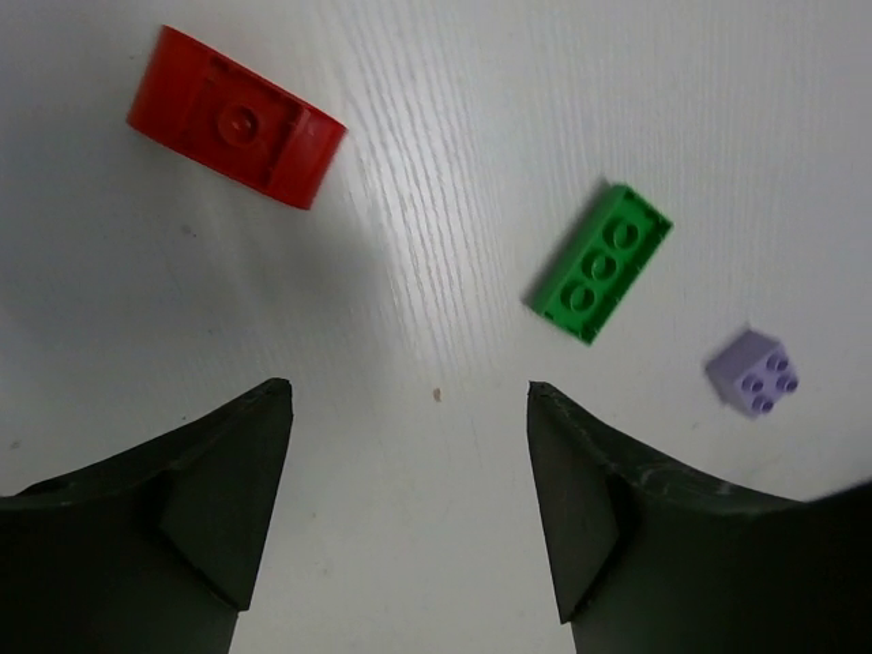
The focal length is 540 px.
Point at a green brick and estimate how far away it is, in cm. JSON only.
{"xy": [601, 263], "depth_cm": 23.2}
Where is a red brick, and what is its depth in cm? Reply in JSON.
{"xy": [235, 120], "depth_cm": 16.4}
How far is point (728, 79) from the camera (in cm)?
22.6
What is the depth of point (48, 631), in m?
0.060
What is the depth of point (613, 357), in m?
0.260
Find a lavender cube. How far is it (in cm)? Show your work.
Pixel: (751, 372)
Edge pixels: (721, 400), (785, 348)
Size in the image = sqrt((785 - 721)**2 + (400 - 348)**2) = 82 px
Physical size ~ 4.1 cm
Distance from the camera = focal length * physical size / size in the image = 540 * 4.1 / 82 = 27.0 cm
